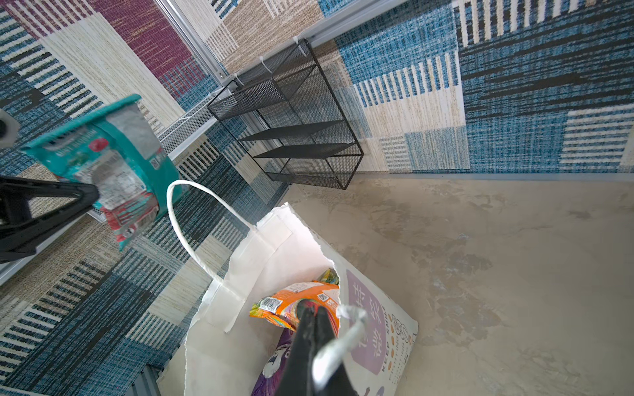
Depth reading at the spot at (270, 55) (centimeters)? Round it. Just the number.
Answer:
53
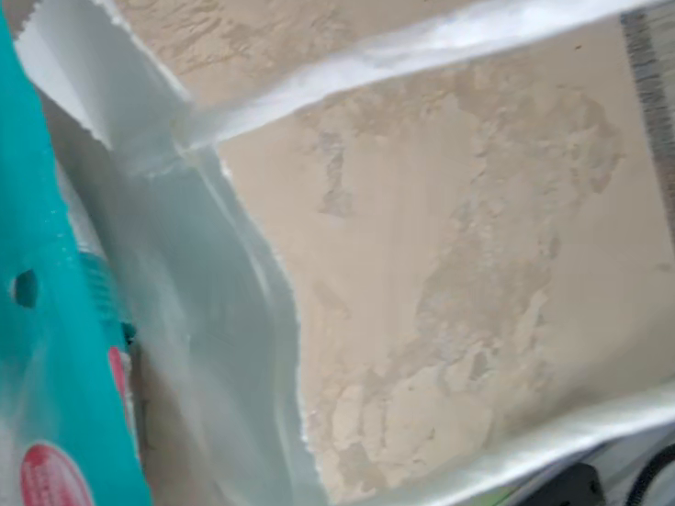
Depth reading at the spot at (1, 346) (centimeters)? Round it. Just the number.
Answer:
9
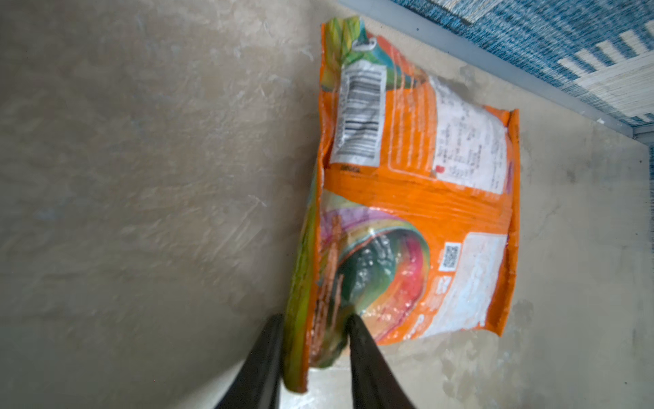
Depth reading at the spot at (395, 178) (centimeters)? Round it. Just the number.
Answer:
9
